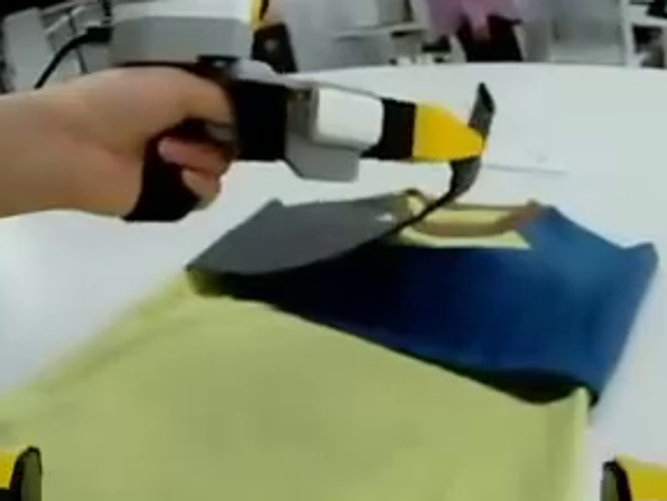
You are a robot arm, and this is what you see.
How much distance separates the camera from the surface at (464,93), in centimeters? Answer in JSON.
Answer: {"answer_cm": 78.6}
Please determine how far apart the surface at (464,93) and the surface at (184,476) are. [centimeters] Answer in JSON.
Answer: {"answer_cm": 73.9}
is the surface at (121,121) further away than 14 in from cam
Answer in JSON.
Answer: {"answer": false}
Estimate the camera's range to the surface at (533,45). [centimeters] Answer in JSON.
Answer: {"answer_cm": 193.6}
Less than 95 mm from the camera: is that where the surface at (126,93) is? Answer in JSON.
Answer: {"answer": false}
